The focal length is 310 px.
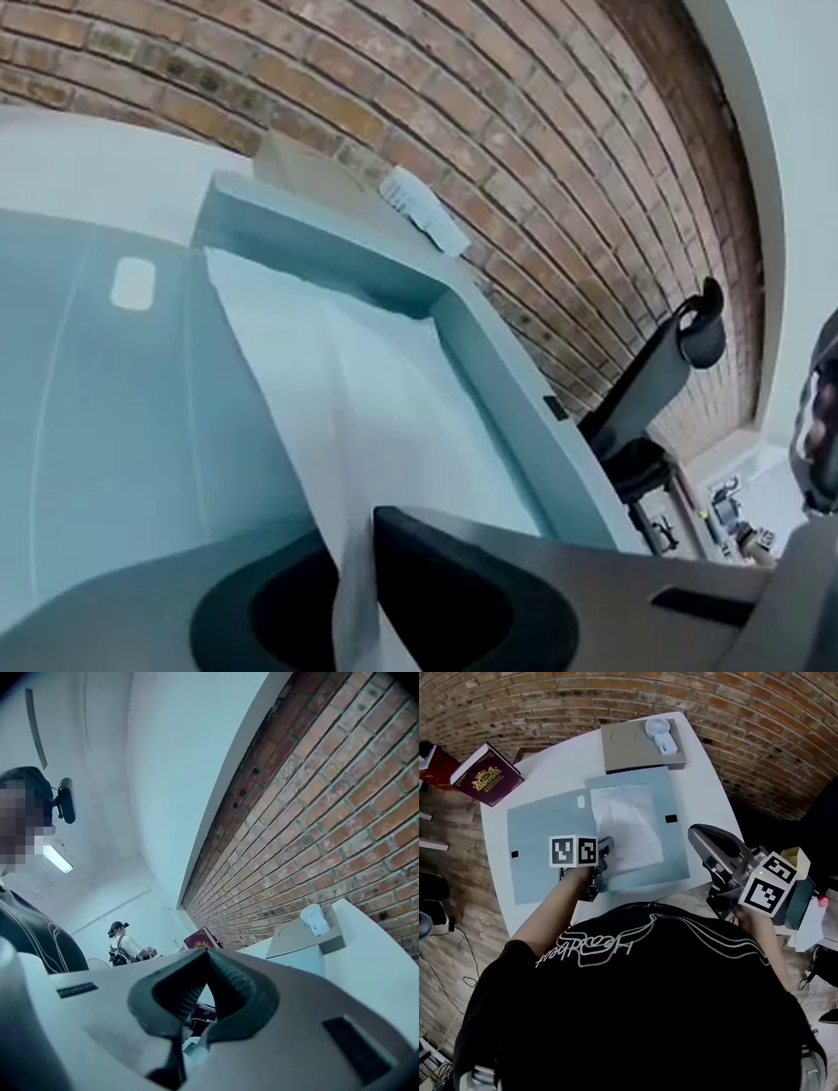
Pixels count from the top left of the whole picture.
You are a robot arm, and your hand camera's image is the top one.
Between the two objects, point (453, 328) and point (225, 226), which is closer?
point (225, 226)

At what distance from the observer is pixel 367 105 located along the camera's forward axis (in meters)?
0.43

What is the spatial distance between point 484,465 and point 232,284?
17.6cm

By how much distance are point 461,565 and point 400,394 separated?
11.1cm

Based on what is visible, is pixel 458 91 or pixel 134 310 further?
pixel 458 91

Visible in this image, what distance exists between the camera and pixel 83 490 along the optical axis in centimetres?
5.6

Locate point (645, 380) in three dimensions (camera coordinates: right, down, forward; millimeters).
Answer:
(485, 87, 607)

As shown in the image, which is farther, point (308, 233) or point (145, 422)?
point (308, 233)

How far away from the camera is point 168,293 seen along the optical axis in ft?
0.41

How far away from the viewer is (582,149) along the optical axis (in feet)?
1.74

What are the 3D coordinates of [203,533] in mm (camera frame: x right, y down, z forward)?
(-69, 66, 76)

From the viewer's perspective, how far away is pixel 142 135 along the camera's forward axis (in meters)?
0.20

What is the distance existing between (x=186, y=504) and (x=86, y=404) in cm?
5.2

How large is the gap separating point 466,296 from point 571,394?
98.7 cm

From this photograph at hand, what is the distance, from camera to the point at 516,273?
0.69 meters

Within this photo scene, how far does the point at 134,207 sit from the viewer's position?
14.2 cm

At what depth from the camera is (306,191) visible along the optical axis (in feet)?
0.70

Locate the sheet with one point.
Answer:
(324, 430)
